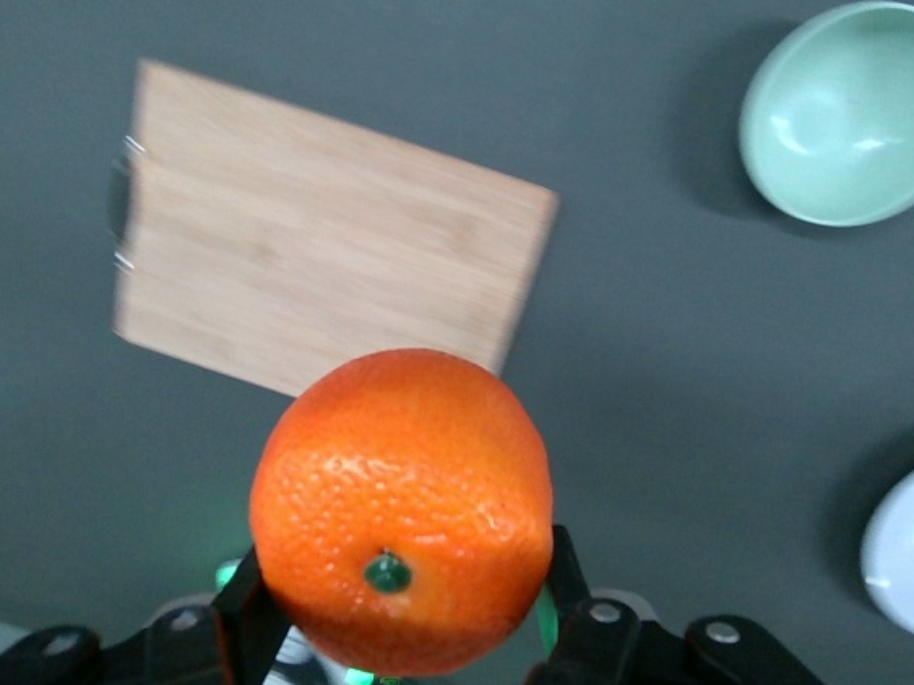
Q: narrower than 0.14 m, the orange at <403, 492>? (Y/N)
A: Y
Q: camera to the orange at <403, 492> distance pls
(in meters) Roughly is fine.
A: 0.12 m
